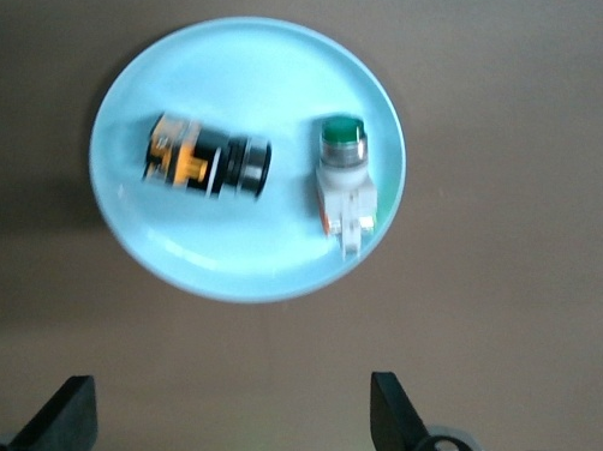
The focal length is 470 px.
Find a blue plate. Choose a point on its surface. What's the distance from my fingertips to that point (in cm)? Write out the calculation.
Where the fingertips would meet: at (236, 383), depth: about 16.4 cm
Blue plate: at (244, 76), depth: about 25.8 cm
Forward = object depth - fingertip depth = 25.8 - 16.4 = 9.4 cm
Right of the fingertips: about -0.2 cm
Down from the fingertips: about -13.5 cm
Straight-line distance = sqrt(forward^2 + right^2 + down^2) = sqrt(9.4^2 + (-0.2)^2 + (-13.5)^2) = 16.5 cm
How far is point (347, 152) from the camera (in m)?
0.253
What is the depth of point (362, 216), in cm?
26.8
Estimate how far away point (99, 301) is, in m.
0.347
